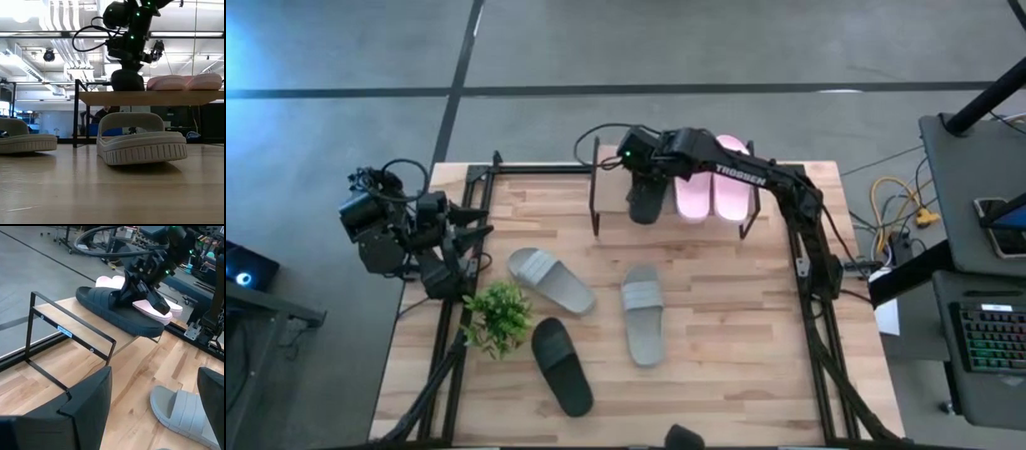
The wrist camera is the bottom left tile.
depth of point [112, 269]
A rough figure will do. Roughly 157 inches.
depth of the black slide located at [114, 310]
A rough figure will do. Roughly 17 inches.
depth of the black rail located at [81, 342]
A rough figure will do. Roughly 15 inches.
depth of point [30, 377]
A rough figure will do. Roughly 18 inches.
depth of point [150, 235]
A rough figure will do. Roughly 14 inches.
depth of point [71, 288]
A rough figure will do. Roughly 111 inches.
